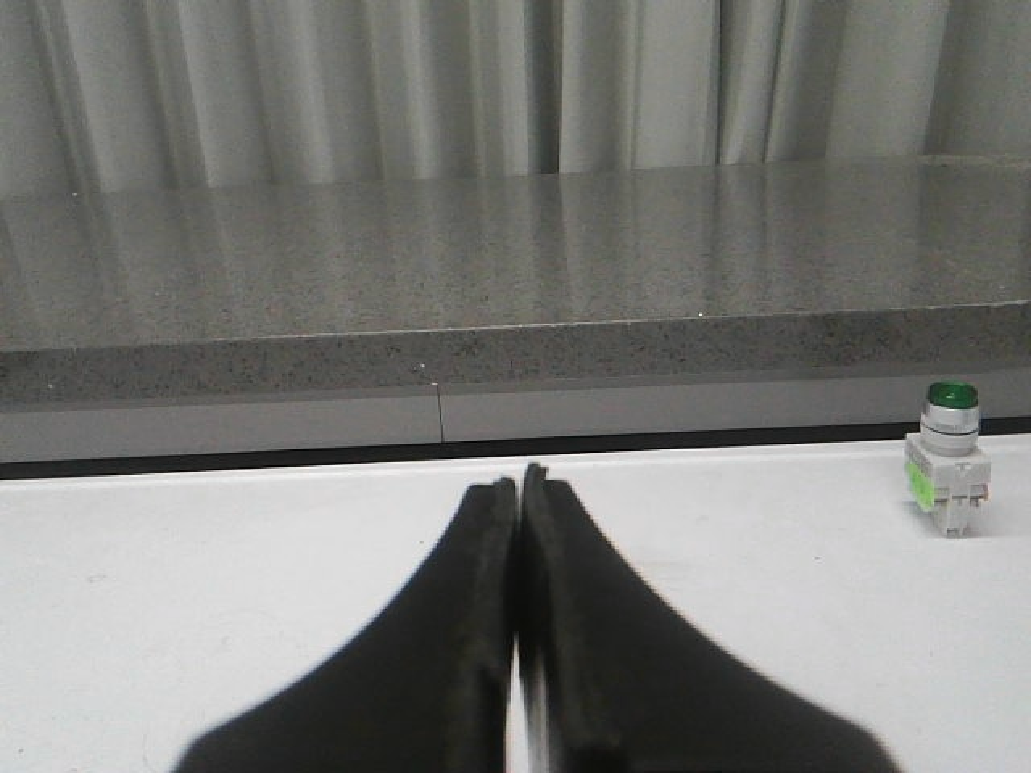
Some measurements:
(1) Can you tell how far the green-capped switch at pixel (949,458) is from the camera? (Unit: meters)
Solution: 0.417
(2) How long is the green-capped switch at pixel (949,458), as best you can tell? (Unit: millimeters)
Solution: 84
